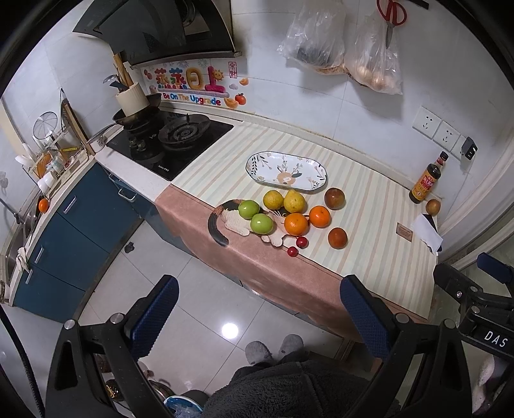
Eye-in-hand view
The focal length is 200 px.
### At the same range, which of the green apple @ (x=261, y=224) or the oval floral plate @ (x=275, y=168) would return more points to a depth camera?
The oval floral plate

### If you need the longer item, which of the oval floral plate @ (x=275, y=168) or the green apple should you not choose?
The green apple

